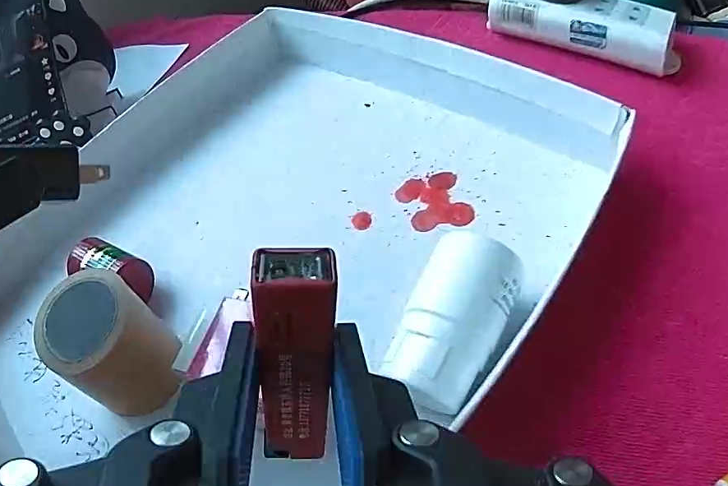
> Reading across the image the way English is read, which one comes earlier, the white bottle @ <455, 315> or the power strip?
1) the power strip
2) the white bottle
2
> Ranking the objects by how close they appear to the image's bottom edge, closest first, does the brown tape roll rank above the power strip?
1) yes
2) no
1
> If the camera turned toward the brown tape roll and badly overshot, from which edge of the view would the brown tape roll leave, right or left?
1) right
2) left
1
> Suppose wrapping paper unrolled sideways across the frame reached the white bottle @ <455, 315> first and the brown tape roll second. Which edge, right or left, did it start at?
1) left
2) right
2
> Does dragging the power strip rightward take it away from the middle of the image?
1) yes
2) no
1
